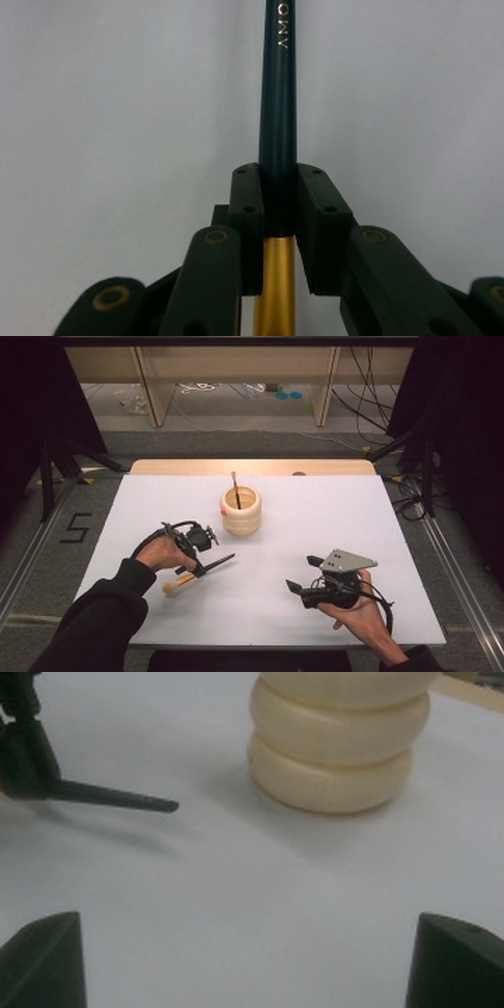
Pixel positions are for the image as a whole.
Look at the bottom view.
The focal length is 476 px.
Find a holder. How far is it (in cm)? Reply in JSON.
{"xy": [339, 734], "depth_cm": 24.7}
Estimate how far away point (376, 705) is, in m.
0.237
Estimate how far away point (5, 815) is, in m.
0.295
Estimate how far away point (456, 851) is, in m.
0.266
